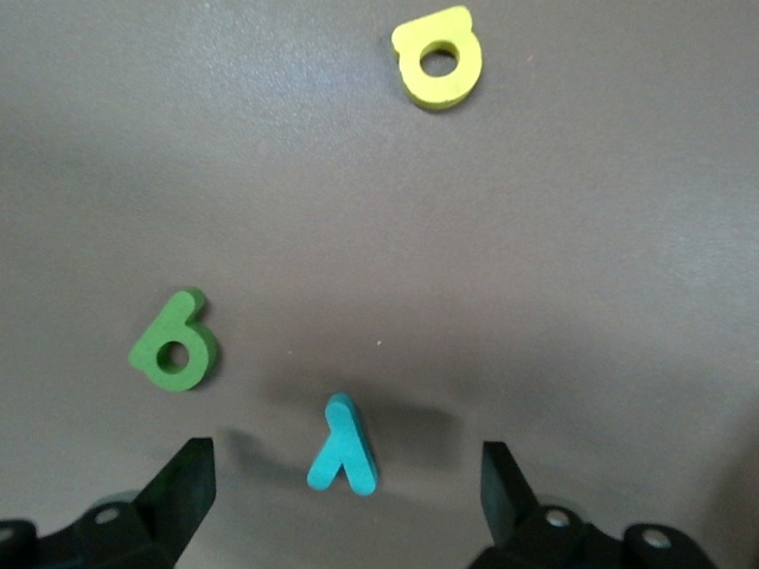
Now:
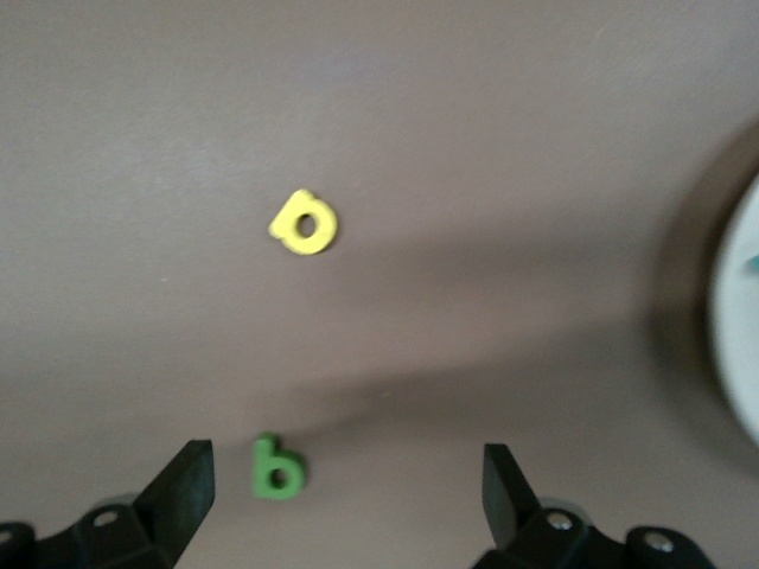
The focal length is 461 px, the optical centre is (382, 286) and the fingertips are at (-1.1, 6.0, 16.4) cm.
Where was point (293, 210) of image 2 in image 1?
[435, 29]
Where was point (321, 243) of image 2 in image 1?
[444, 93]
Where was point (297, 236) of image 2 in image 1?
[420, 69]
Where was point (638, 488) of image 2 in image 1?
out of view
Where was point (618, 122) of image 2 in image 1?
out of view
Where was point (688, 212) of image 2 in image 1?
out of view
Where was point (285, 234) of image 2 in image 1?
[407, 55]
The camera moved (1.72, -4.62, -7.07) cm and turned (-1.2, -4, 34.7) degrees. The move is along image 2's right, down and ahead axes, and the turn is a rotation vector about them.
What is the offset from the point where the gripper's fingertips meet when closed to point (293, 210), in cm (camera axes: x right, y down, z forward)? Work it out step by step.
Match in image 1: (435, 29)
Lens distortion: small
Without the rotation = (435, 29) rotated by (1.2, 4, -34.7) degrees = (306, 23)
Parallax in y = 23 − 210 = -187 px
Pixels from centre = 23 − 286 = -263 px
Depth = (focal length × move down − pixels from centre × move ahead) ÷ parallax = (461 × (-4.62) − (-263) × (-7.07)) ÷ (-187) = (-2129.82 − 1859.41) ÷ (-187) = -3989.23 ÷ (-187) = 21.3 cm
Right of the camera = (x − centre x) × depth ÷ focal length = (293 − 382) × 21.3 ÷ 461 = -4.1 cm
Down from the camera = (y − centre y) × depth ÷ focal length = (210 − 286) × 21.3 ÷ 461 = -3.5 cm
Offset = (right, down, depth) − fingertips = (-4.1, -3.5, 21.3) − (-1.1, 6.0, 16.4) = (-3.0, -9.5, 4.9) cm
Between the fingers? no
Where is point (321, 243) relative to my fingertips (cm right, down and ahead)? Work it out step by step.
Match in image 1: (444, 93)
Lens distortion: small
Without the rotation = (444, 93) rotated by (1.2, 4, -34.7) degrees = (350, 71)
Parallax in y = 71 − 243 = -172 px
Pixels from centre = 71 − 286 = -215 px
Depth = (focal length × move down − pixels from centre × move ahead) ÷ parallax = (461 × (-4.62) − (-215) × (-7.07)) ÷ (-172) = (-2129.82 − 1520.05) ÷ (-172) = -3649.87 ÷ (-172) = 21.2 cm
Right of the camera = (x − centre x) × depth ÷ focal length = (321 − 382) × 21.2 ÷ 461 = -2.8 cm
Down from the camera = (y − centre y) × depth ÷ focal length = (243 − 286) × 21.2 ÷ 461 = -2.0 cm
Offset = (right, down, depth) − fingertips = (-2.8, -2.0, 21.2) − (-1.1, 6.0, 16.4) = (-1.7, -8.0, 4.8) cm
Between the fingers? no
